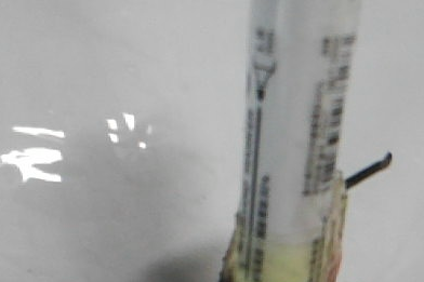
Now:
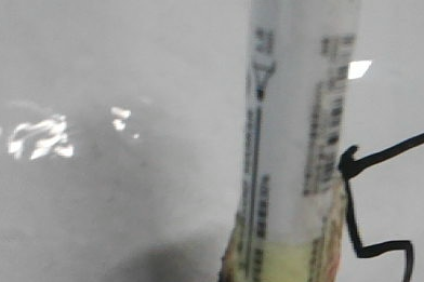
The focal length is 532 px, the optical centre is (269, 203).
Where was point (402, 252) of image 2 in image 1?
out of view
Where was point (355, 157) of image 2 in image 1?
hidden
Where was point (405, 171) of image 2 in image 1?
[346, 215]
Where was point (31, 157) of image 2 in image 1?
out of view
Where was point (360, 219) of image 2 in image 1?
hidden
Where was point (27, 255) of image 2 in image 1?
out of view
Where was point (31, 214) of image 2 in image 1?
out of view
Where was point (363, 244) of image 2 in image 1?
out of view
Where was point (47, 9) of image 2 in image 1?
out of view
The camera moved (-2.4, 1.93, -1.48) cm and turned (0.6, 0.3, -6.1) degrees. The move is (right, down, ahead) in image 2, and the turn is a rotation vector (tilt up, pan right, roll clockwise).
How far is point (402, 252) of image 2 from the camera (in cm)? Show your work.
Match in image 1: out of view, so can't triangulate
Depth by eye: about 19.6 cm
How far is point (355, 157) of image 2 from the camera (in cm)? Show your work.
Match in image 1: hidden, so can't triangulate
Depth by eye: about 17.0 cm
